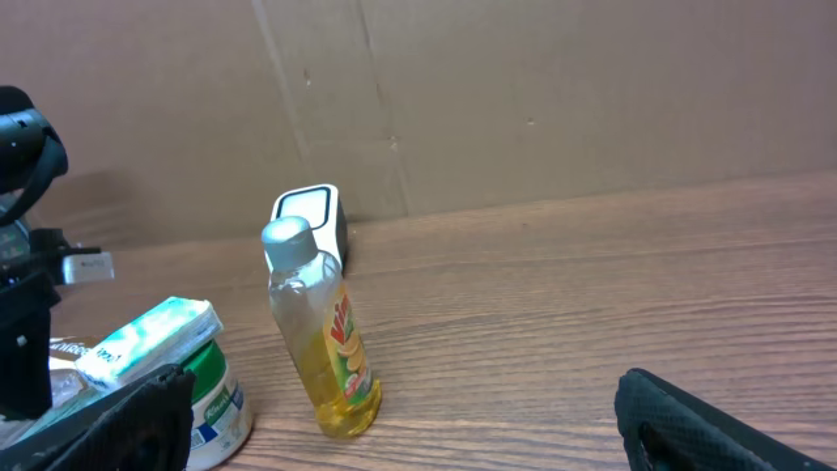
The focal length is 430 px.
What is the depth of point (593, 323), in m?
0.364
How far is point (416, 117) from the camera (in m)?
0.587
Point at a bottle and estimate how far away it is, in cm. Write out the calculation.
Location: (309, 300)
Opposite edges: (284, 338), (352, 315)
Apparent span = √((352 − 284)² + (338 − 315)²) = 72 px
Actual span ≈ 4.6 cm
Depth = focal length × actual span / apparent span = 430 × 4.6 / 72 = 27.5 cm
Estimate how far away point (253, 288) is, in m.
0.547
